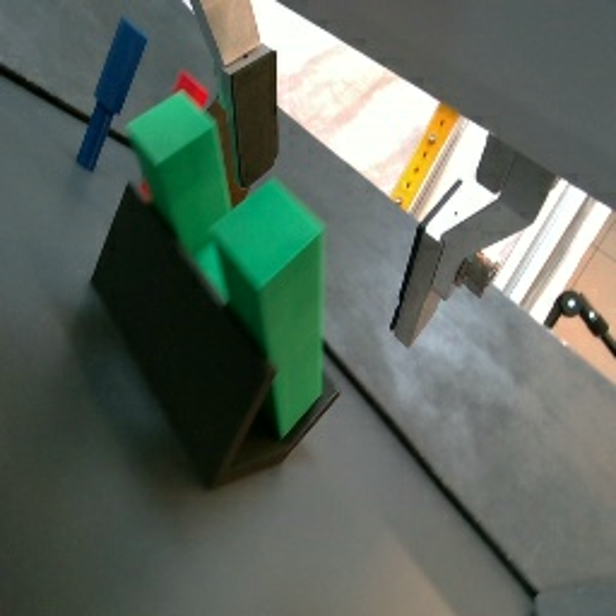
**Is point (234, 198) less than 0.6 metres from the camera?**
yes

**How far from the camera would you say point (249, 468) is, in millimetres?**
176 millimetres

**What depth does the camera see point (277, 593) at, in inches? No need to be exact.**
6 inches

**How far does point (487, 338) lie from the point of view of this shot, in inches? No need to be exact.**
16 inches

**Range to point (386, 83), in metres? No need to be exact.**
0.60 metres

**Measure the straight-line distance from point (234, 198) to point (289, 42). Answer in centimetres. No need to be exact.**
39 centimetres

